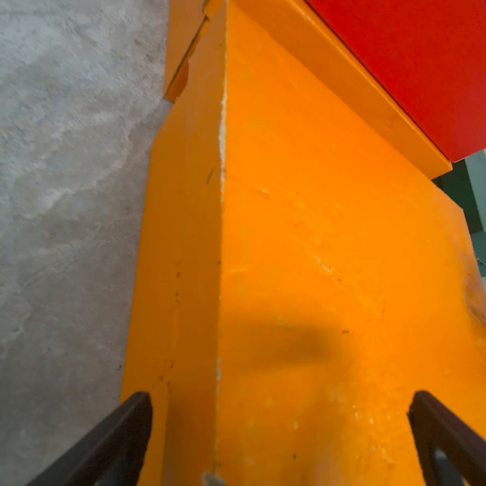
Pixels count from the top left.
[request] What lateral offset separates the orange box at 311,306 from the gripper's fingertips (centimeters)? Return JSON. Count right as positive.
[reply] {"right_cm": 1.2}
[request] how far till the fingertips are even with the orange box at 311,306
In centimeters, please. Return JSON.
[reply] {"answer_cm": 3.0}
